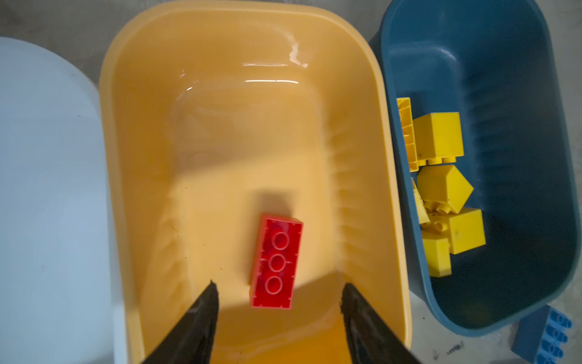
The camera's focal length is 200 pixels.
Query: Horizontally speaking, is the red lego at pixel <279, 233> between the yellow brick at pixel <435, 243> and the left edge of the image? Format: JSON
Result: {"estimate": "yes"}
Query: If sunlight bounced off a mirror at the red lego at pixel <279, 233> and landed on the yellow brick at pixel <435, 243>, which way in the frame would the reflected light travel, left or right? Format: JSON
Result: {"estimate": "right"}
